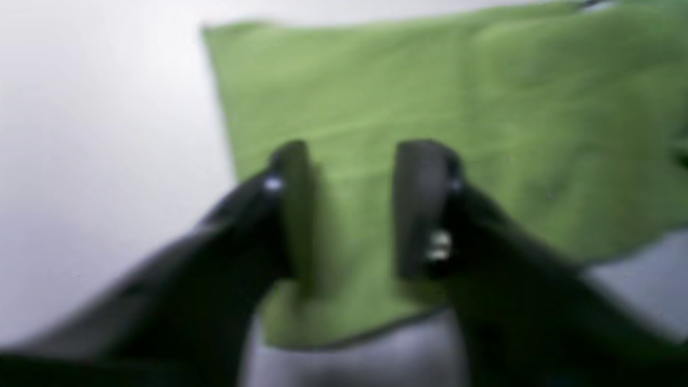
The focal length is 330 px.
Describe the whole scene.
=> A piece of green fabric lies on a pale, plain surface, with some creases and folds in it. Two dark gripper fingers reach in from the bottom of the view, in front of the cloth. The picture is quite blurry.
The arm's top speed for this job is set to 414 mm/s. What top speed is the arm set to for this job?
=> The arm's top speed is set to 414 mm/s.
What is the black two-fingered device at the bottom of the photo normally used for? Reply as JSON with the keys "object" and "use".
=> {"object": "gripper", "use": "grasping and moving objects"}
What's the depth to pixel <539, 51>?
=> 14.9cm
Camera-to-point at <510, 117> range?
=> 14.8cm
